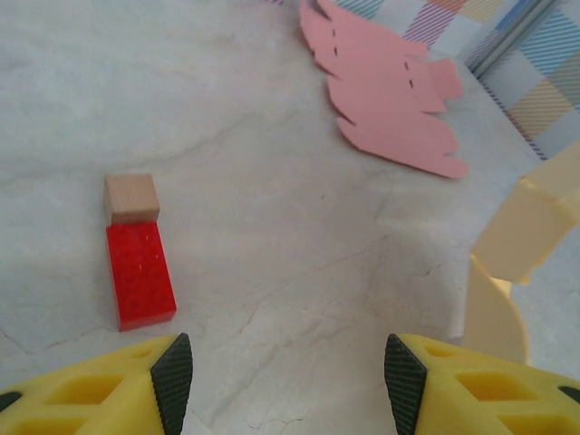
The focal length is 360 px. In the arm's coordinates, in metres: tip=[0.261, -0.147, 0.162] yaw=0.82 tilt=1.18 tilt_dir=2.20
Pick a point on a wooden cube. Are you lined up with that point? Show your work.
Wooden cube: at (131, 203)
Where the gripper would land if it went straight down: (175, 433)
Error right in the image: about -0.058 m
Error up in the image: about 0.119 m
Image right, in the arm's axes = (cos(yaw), sin(yaw)) = (cos(0.82), sin(0.82)) = (0.682, 0.731)
Image up, in the arm's axes = (-sin(yaw), cos(yaw)) = (-0.731, 0.682)
Move = error right * image right + error up * image up = -0.058 * (0.682, 0.731) + 0.119 * (-0.731, 0.682) = (-0.127, 0.039) m
New position = tip + move = (0.261, -0.147) + (-0.127, 0.039) = (0.134, -0.108) m
Distance to move = sqrt((-0.127)^2 + 0.039^2) = 0.133 m
Lined up (within 0.02 m)? 0.133 >= 0.02, so no
